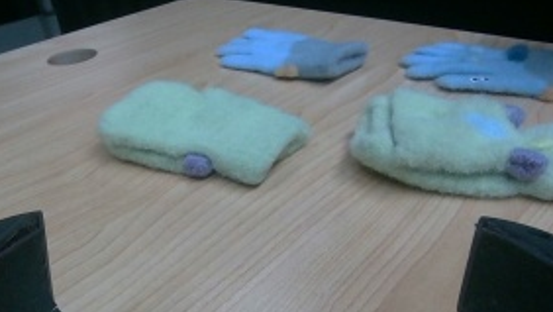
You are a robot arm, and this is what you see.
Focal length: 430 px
Quick one: depth of the purple pom-pom near [526, 161]?
19.0cm.
the purple pom-pom near [526, 161] broader than 3cm
No.
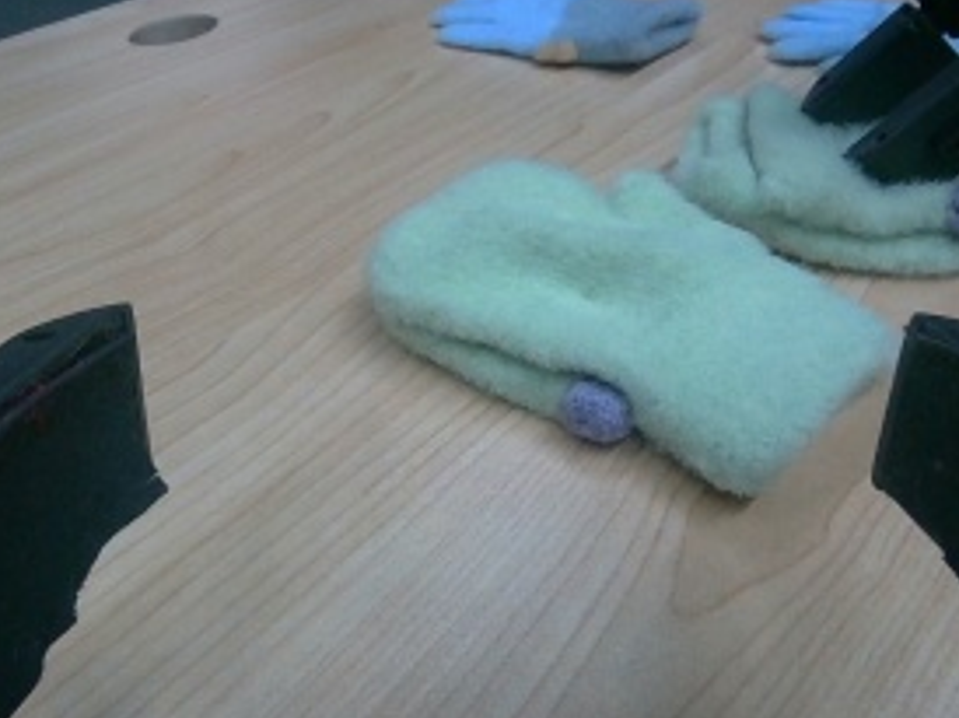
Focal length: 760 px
Quick one: depth of the purple pom-pom near [593, 408]?
15.9cm.
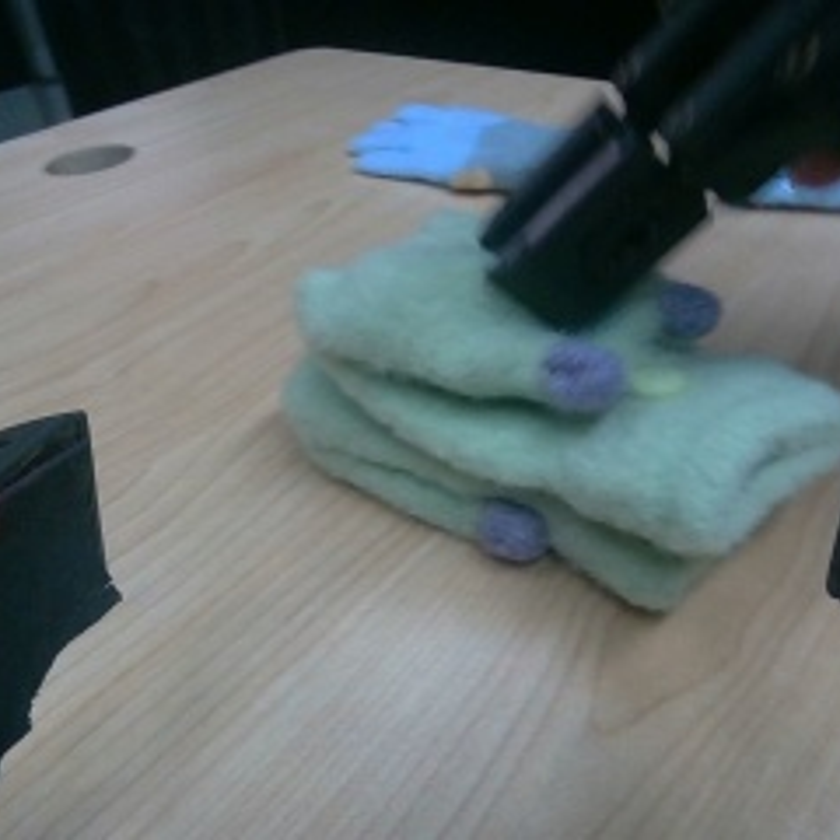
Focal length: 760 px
Quick one: depth of the purple pom-pom near [512, 523]?
16.2cm.
